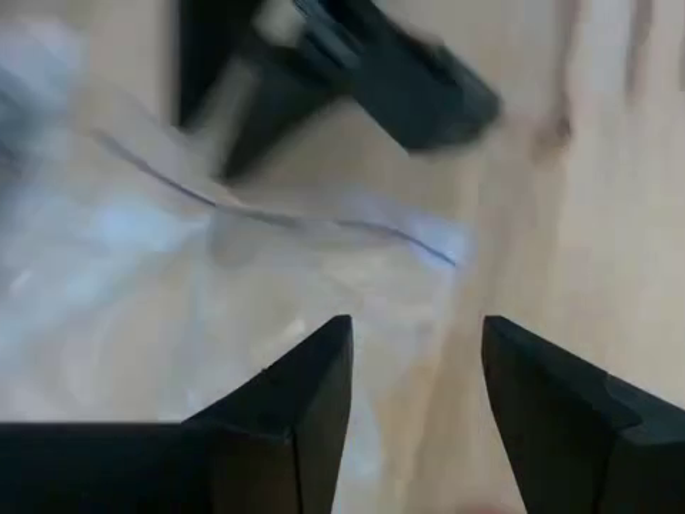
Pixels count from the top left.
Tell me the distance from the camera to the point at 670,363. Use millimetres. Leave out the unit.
178
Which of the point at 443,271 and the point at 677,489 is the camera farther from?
point at 443,271
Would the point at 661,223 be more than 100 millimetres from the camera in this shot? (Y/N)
Y
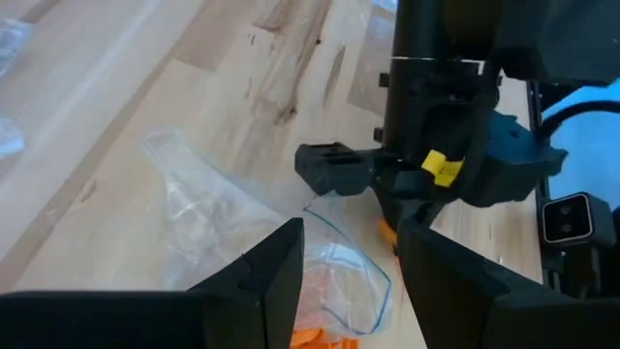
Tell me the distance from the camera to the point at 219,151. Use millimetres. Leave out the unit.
271
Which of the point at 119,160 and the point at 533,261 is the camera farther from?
point at 533,261
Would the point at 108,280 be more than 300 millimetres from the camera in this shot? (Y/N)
N
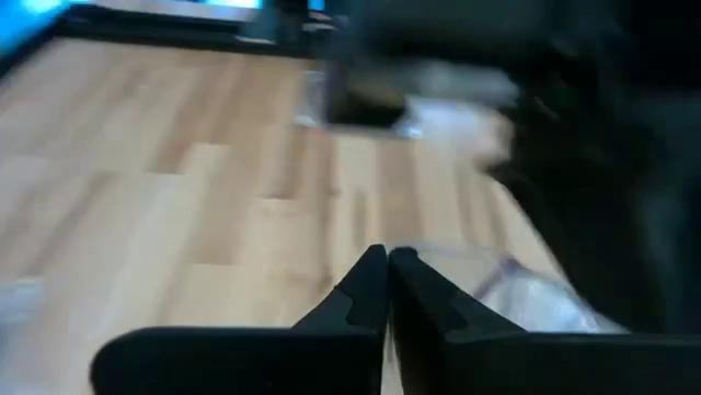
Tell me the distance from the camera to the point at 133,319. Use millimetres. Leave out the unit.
275
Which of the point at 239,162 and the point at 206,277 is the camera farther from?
point at 239,162
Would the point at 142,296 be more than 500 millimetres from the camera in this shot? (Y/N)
N
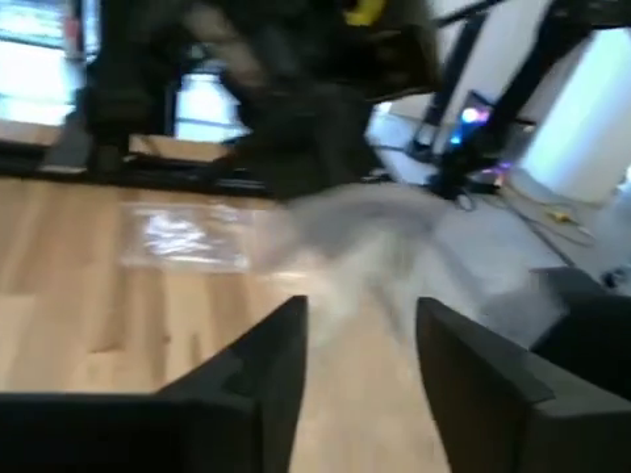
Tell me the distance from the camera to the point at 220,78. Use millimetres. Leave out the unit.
178
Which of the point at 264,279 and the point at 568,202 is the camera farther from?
point at 568,202
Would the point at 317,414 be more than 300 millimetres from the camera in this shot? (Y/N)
Y
